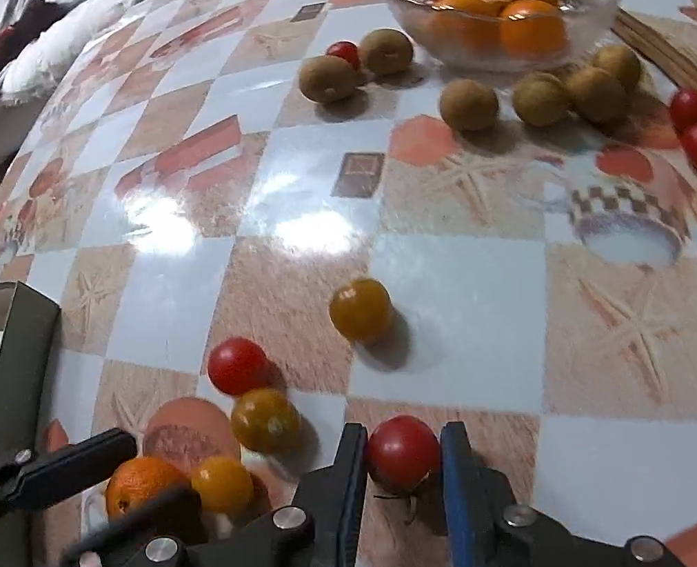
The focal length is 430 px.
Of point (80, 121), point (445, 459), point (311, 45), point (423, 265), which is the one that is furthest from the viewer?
point (80, 121)

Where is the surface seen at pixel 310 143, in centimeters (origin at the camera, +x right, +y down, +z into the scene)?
(-2.0, -6.8, 20.0)

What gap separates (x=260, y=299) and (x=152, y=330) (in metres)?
0.060

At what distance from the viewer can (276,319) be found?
6.50 inches

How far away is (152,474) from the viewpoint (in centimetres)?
12.9

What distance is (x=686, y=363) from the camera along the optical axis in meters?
0.110

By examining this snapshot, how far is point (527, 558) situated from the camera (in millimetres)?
60

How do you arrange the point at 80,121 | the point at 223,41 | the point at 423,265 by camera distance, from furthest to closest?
1. the point at 80,121
2. the point at 223,41
3. the point at 423,265

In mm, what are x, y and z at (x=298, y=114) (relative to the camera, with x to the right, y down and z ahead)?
(-28, -90, 213)

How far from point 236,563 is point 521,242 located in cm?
13.7

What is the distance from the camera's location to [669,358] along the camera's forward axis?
113 mm

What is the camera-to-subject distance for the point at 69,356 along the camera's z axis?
0.654 ft

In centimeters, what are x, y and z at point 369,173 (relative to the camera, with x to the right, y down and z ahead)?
(0.9, -4.8, 18.1)

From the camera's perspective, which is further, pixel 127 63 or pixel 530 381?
pixel 127 63

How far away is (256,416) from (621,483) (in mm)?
121

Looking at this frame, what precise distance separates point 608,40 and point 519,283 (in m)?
0.171

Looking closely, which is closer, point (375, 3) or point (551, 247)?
point (551, 247)

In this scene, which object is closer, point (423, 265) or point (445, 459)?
point (445, 459)

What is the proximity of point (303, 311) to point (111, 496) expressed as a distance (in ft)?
0.342

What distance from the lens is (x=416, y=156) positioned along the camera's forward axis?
0.177m

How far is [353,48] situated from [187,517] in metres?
0.225

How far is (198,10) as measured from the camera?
340 millimetres

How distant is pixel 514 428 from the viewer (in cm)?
12.2
